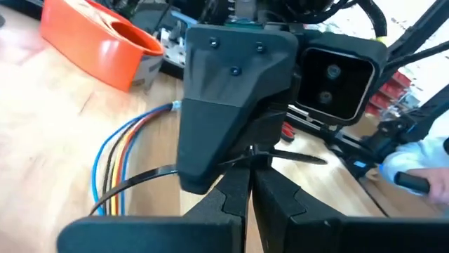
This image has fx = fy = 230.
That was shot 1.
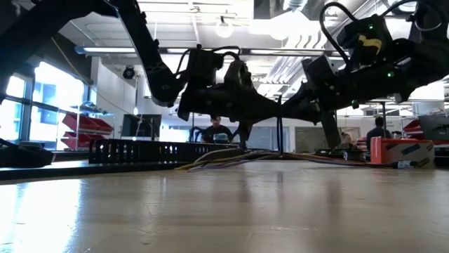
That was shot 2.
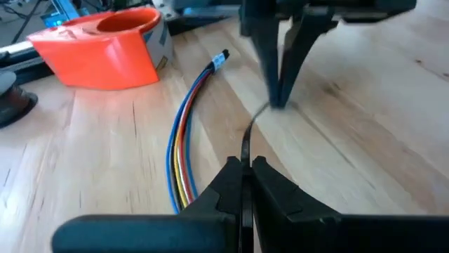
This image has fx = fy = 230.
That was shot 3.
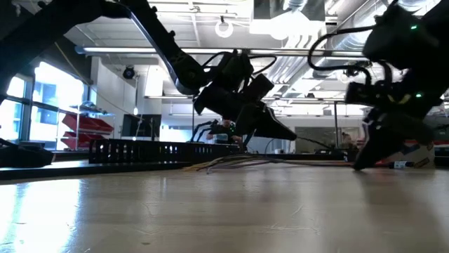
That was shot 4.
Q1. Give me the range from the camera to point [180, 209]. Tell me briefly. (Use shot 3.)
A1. Around 15.8 centimetres.

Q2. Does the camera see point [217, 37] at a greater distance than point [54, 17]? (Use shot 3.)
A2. No.

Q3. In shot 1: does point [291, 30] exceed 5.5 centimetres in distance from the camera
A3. Yes.

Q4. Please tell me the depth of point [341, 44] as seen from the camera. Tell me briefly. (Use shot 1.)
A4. Depth: 13.4 centimetres.

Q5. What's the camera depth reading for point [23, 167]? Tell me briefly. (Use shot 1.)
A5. Approximately 16.1 centimetres.

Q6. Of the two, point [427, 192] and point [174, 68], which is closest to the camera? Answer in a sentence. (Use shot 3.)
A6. Point [427, 192] is closer.

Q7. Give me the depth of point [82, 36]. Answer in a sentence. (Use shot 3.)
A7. The camera is 24.3 centimetres from point [82, 36].

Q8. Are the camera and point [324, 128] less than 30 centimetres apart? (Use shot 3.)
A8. Yes.

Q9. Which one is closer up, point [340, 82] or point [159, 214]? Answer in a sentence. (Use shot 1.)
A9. Point [340, 82] is in front.

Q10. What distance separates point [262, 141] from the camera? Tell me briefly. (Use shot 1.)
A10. Approximately 14.2 centimetres.

